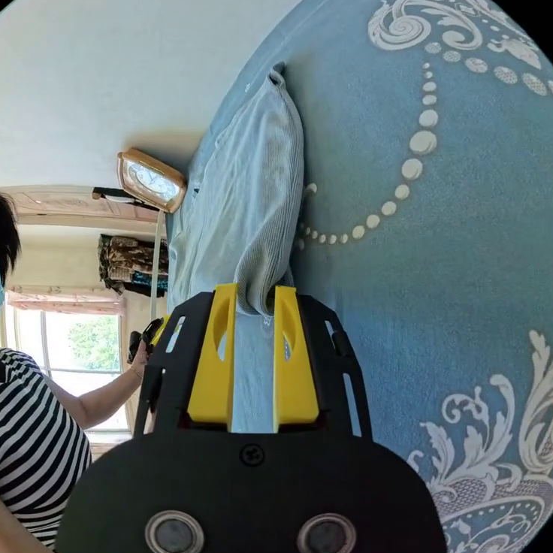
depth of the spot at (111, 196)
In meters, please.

1.156 meters

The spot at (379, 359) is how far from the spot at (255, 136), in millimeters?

368 millimeters

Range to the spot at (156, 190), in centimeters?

105.1 centimeters

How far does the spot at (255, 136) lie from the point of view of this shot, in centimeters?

32.0 centimeters

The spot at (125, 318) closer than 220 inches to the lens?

yes

